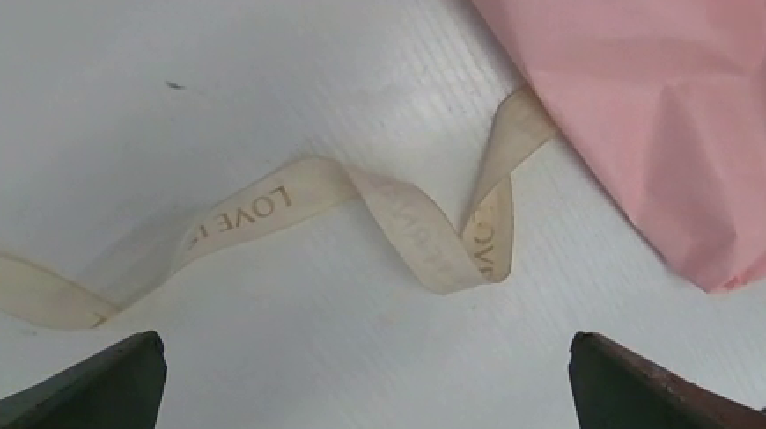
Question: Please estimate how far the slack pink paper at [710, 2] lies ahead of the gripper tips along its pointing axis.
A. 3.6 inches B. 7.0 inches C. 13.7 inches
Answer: B

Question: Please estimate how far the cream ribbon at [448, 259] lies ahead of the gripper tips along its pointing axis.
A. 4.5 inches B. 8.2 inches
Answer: A

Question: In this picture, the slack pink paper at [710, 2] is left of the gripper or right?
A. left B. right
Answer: B

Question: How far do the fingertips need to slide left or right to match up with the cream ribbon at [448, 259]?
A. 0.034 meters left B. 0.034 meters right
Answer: B

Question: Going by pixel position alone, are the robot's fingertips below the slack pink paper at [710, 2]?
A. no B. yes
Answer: B

